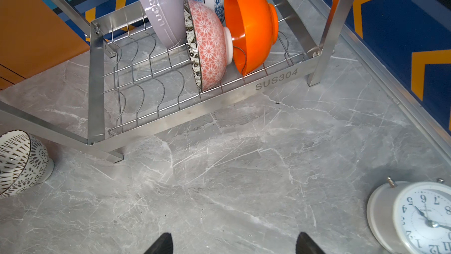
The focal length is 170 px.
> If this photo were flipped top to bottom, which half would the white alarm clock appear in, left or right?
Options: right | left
right
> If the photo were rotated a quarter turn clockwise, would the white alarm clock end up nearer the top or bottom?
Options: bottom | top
bottom
